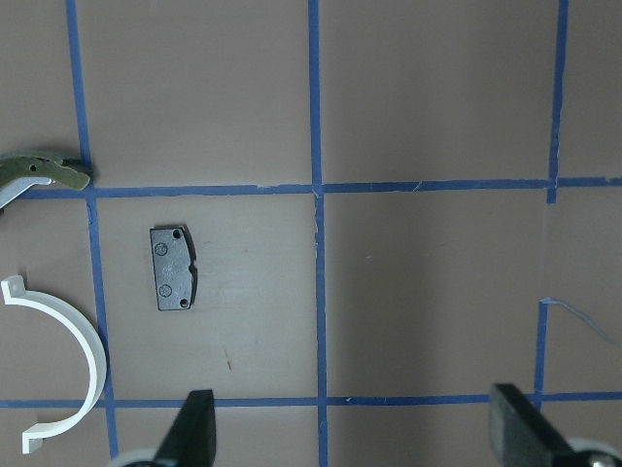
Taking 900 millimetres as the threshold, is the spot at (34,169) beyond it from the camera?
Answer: no
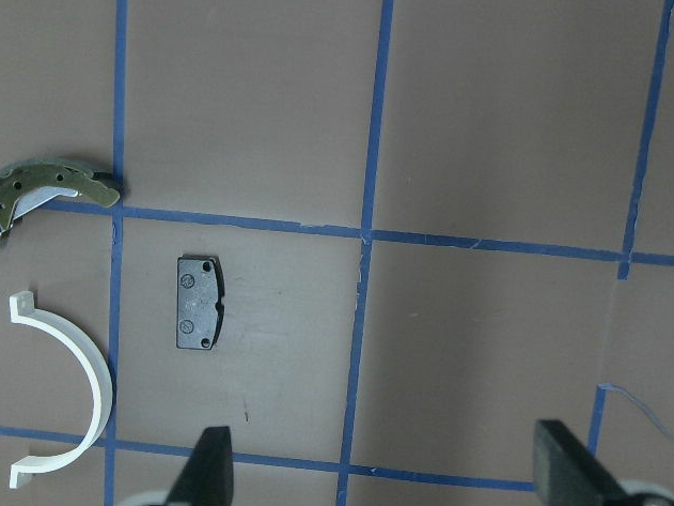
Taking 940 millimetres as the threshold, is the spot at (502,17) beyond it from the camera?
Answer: no
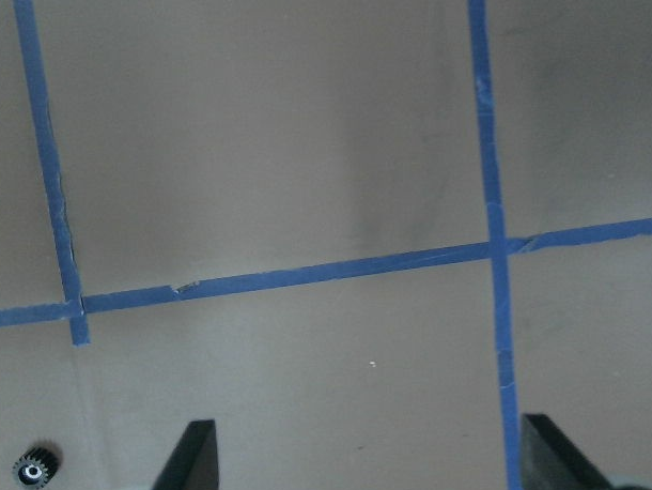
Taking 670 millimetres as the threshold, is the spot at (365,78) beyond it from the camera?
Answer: no
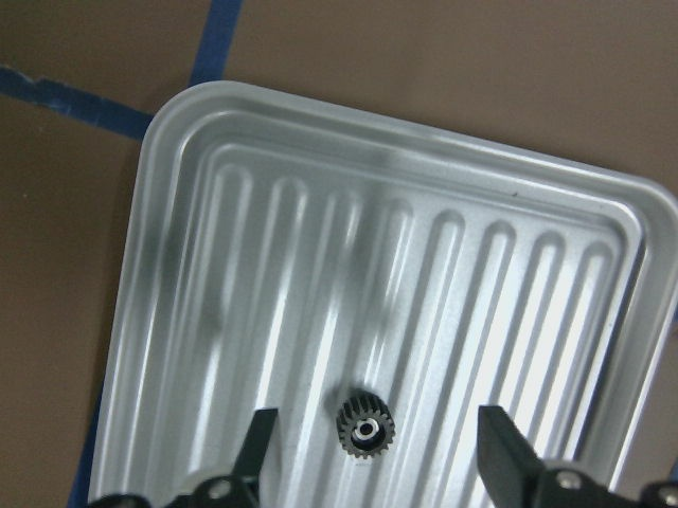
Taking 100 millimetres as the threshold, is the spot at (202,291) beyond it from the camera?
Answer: yes
